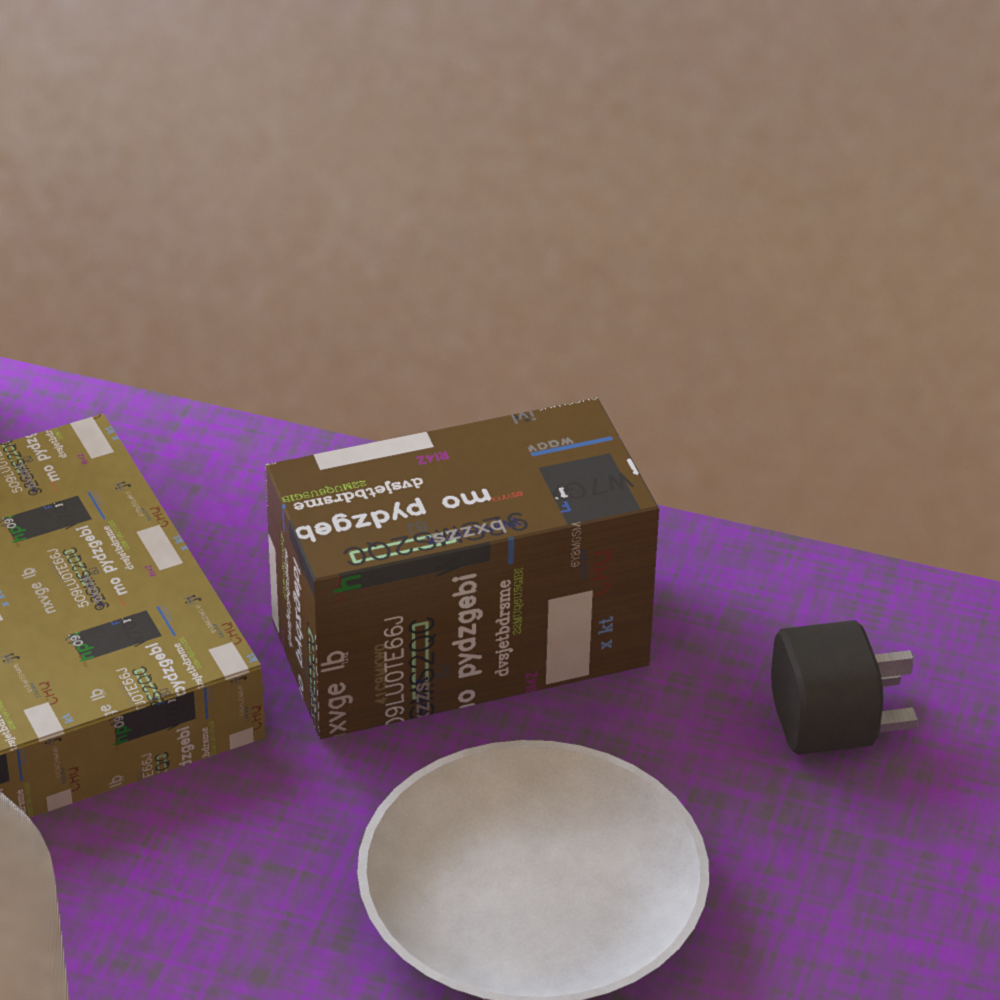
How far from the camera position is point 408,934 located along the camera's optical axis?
103.1 centimetres

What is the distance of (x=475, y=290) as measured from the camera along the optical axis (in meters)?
1.448

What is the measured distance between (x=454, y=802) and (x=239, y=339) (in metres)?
0.488

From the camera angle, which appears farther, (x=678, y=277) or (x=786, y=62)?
(x=678, y=277)

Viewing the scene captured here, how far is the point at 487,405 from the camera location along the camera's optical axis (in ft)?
4.893

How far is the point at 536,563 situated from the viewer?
109.0 centimetres

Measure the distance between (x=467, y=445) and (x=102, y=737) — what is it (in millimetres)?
166

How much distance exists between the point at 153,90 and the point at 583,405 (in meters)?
0.387

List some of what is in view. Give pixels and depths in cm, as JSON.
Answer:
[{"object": "bowl", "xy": [533, 871], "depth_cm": 106.3}, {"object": "plug", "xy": [835, 687], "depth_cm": 108.7}]

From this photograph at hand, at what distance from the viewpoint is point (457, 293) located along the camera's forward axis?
1453mm

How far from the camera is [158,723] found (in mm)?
1084

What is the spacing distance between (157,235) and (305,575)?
0.452 meters

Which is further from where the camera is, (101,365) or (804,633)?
(101,365)

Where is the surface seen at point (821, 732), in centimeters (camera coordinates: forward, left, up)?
(109.4, -11.3, -8.2)

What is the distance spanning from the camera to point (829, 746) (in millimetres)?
1101

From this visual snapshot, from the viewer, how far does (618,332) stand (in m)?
1.437

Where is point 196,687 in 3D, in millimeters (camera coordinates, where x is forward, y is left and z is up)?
(1083, 105, -65)

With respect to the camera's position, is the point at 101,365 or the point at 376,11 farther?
the point at 101,365
